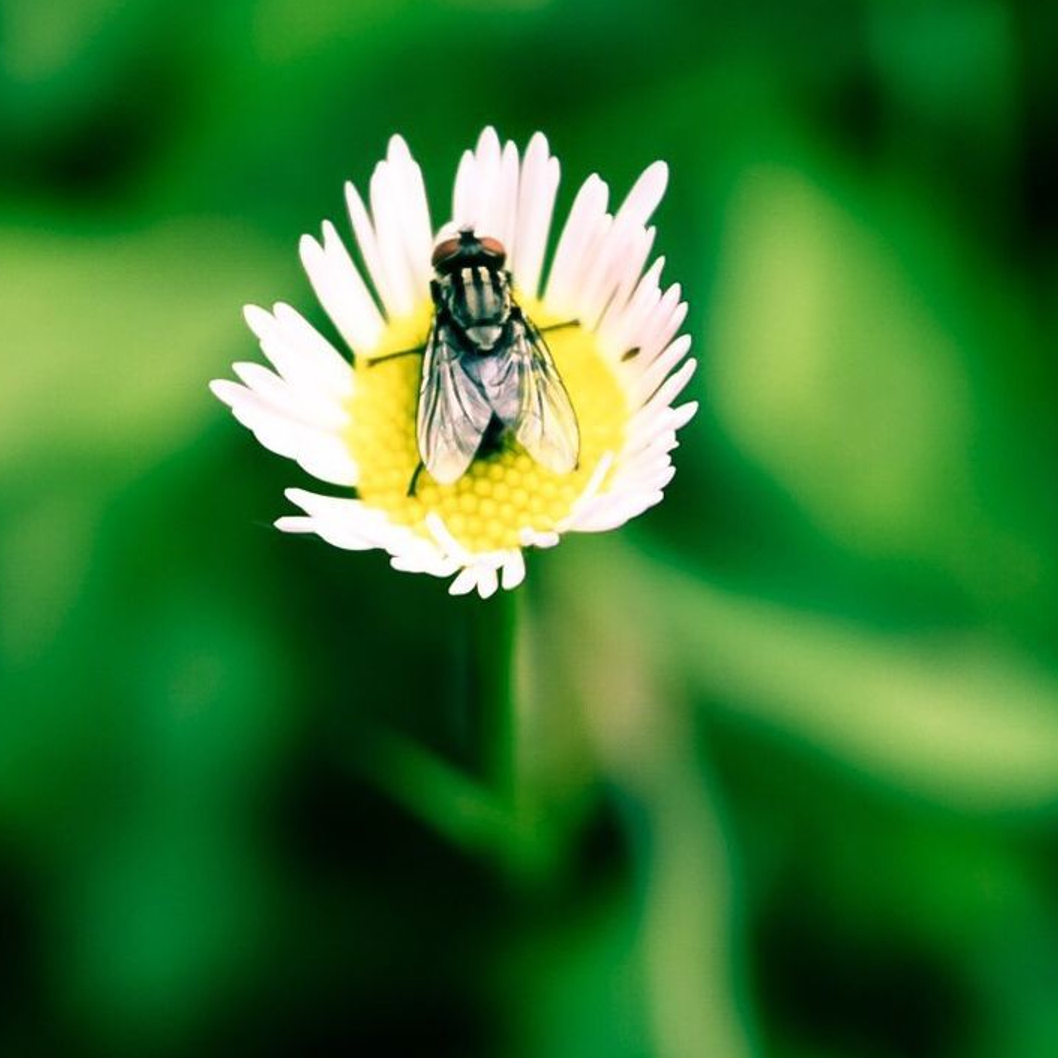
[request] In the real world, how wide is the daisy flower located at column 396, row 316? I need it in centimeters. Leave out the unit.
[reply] 1.6
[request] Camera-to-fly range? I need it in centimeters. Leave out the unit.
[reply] 8.6
